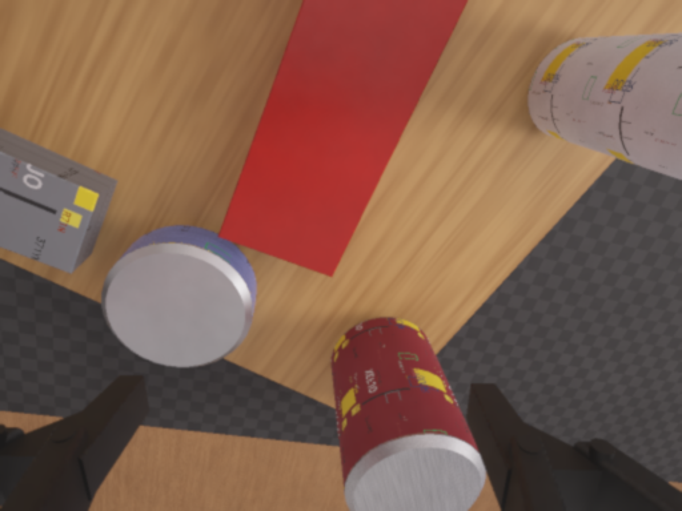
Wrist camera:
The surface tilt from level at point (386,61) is 0°.
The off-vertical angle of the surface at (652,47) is 0°.
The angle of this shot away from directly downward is 26°.
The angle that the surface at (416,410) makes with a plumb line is 0°.
